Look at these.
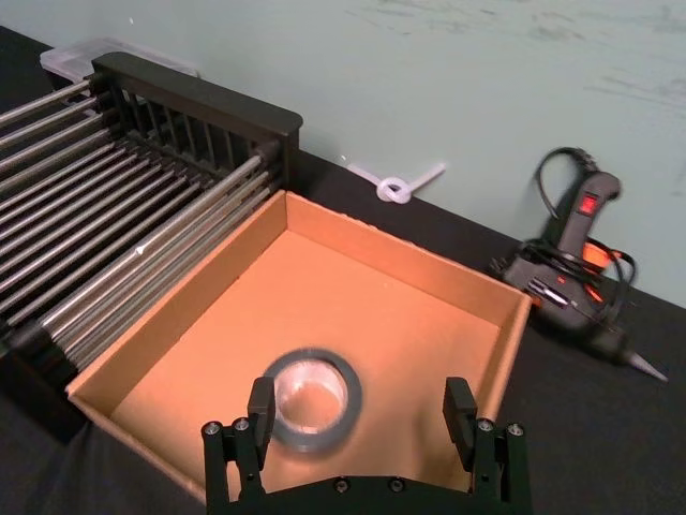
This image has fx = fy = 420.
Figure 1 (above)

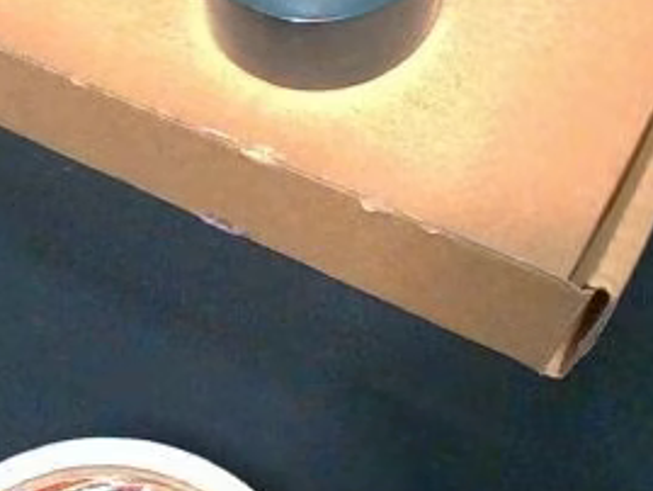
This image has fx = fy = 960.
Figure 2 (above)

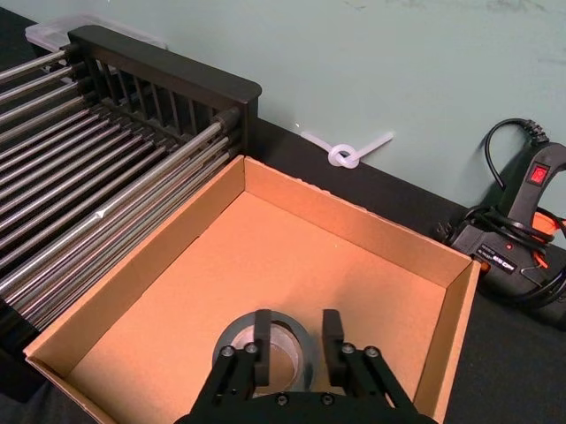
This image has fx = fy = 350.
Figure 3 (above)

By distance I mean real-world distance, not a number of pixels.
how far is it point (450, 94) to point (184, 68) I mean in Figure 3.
About 21.8 centimetres.
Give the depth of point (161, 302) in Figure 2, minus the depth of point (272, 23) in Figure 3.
-10.7 centimetres.
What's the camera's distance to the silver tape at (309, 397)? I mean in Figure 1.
About 26.2 centimetres.
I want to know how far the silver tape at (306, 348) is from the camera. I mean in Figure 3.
About 20.1 centimetres.
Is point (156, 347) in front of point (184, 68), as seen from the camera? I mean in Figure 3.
Yes.
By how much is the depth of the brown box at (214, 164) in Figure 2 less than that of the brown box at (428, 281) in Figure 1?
11.2 centimetres.
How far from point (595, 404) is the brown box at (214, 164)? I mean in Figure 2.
About 9.3 centimetres.
